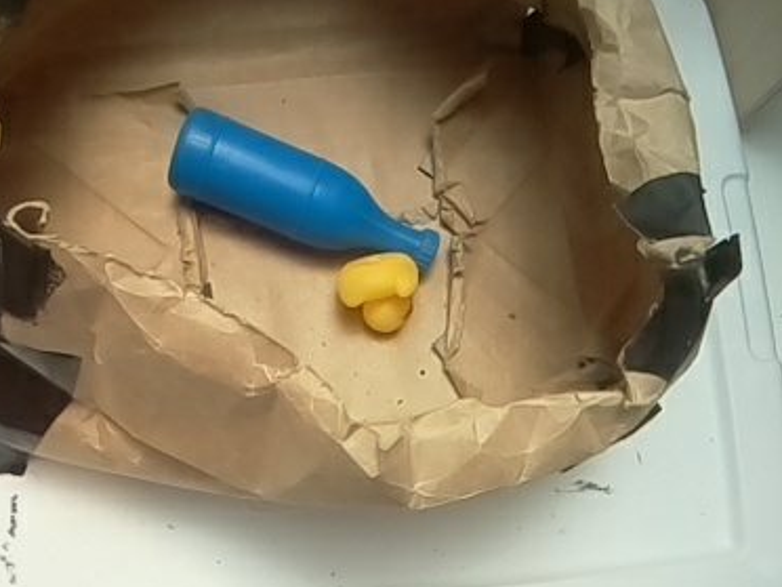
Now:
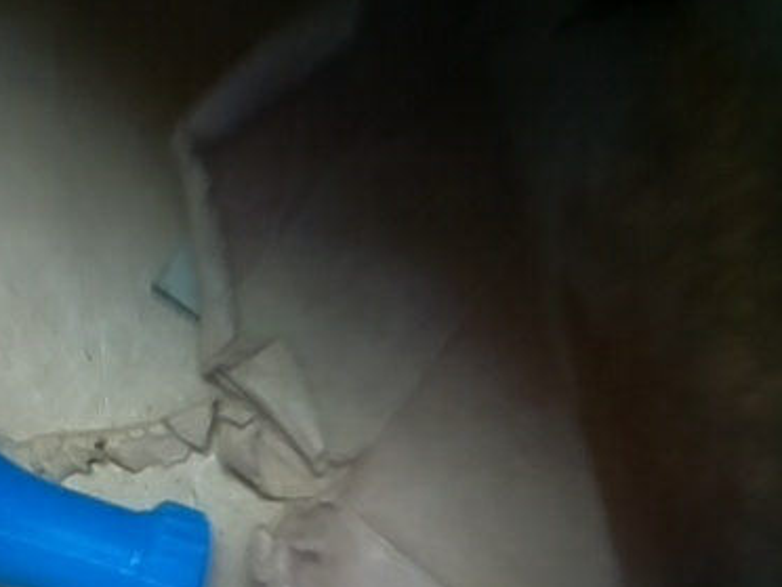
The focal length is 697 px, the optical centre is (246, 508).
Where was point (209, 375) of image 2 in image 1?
[436, 195]
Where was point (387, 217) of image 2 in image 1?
[499, 142]
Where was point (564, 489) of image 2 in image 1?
[558, 235]
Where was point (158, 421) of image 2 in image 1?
[420, 209]
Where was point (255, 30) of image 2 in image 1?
[454, 74]
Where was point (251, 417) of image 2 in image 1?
[450, 208]
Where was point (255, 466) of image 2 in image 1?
[451, 223]
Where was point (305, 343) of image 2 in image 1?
[468, 185]
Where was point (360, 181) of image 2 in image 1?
[490, 129]
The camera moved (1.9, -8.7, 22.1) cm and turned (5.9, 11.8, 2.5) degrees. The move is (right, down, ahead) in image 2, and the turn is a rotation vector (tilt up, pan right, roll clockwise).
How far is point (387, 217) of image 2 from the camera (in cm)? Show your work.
Match in image 1: (499, 142)
Lens distortion: too large to triangulate
Depth by eye: about 10.4 cm
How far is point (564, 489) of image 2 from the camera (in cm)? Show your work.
Match in image 1: (558, 235)
Lens distortion: too large to triangulate
Depth by eye: about 10.2 cm
